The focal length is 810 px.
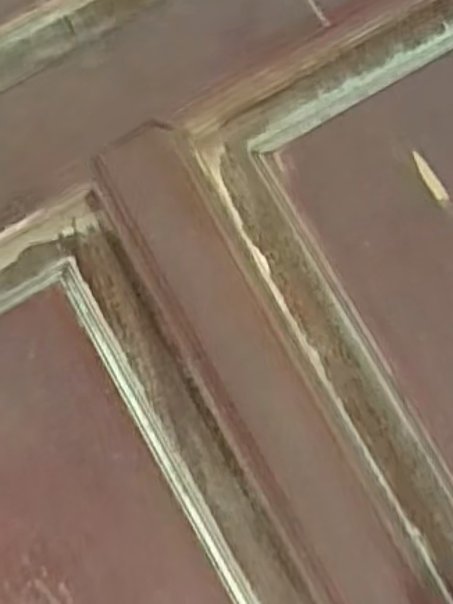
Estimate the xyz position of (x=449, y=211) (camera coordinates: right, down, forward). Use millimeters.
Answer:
(138, -56, 484)

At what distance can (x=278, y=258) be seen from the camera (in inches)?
19.79

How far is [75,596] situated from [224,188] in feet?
0.840

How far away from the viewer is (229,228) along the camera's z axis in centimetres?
49.7

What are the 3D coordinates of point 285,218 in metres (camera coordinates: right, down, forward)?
(0.038, -0.053, 0.501)

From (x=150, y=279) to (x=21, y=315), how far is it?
8.3cm

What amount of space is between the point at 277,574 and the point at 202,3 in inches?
14.01

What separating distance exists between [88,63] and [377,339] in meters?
0.254

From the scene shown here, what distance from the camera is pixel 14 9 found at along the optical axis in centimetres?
53.0

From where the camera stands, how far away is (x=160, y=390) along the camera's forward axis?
50.7 centimetres

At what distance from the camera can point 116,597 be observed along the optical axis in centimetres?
49.6

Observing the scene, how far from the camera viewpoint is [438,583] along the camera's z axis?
0.475 meters

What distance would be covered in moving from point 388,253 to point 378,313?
37mm

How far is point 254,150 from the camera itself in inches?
19.96

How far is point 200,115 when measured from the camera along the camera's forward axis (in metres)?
0.508

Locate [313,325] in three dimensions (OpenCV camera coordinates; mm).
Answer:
(54, 13, 497)

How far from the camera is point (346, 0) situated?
0.498 metres

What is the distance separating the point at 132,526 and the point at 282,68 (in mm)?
295
